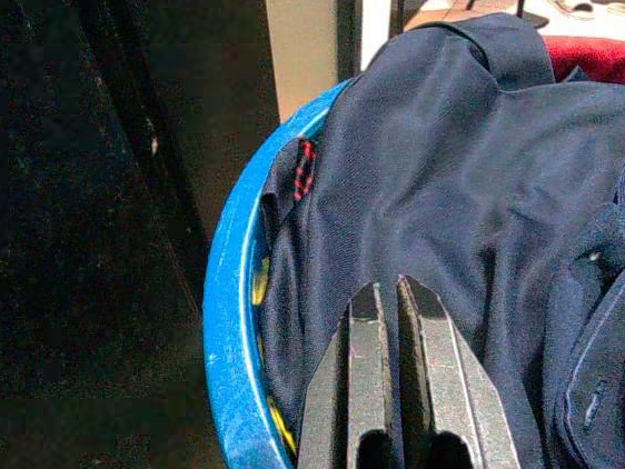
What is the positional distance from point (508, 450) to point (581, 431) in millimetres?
47

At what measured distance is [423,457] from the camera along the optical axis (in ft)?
0.22

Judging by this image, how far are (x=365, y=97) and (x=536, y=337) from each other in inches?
3.87

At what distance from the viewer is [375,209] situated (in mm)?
145

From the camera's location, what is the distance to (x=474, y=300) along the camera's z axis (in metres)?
0.12

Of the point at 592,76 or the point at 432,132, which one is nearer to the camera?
the point at 432,132

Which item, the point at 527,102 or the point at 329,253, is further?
the point at 527,102

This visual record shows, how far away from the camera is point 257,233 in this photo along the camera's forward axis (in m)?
0.14

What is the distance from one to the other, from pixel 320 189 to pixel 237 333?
0.05 m

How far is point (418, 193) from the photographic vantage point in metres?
0.15

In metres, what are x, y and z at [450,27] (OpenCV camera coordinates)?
(0.059, -0.088, 0.191)

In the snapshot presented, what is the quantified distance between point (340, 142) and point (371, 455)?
0.352 feet

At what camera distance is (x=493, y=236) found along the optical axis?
0.453 feet

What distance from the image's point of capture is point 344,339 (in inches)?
3.17

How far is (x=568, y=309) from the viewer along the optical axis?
117 millimetres

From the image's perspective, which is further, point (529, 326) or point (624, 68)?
point (624, 68)

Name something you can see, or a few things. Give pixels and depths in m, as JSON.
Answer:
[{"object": "blue basin", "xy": [230, 340], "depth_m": 0.116}]

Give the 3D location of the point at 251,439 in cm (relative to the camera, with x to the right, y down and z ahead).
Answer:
(-1.3, 4.4, 9.9)
